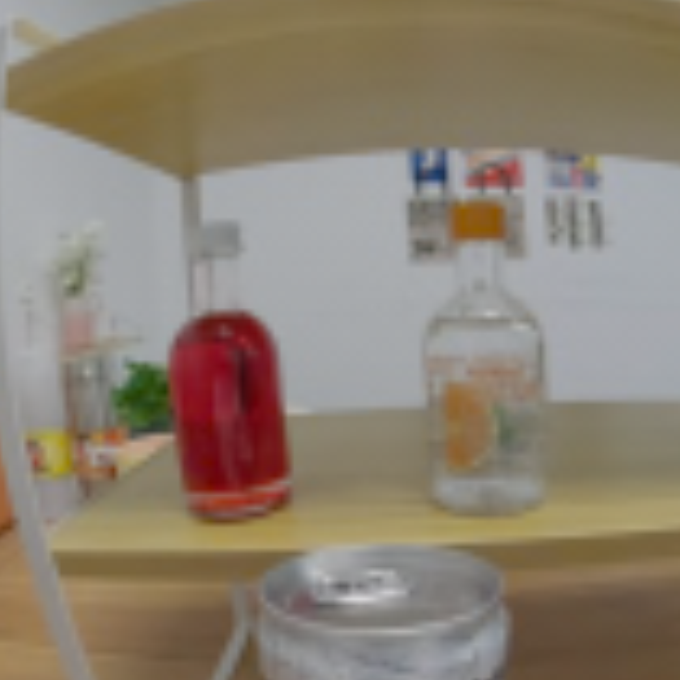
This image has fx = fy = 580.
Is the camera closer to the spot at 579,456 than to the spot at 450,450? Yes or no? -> no
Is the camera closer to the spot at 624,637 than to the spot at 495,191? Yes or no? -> yes
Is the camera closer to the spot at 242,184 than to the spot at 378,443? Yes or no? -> no
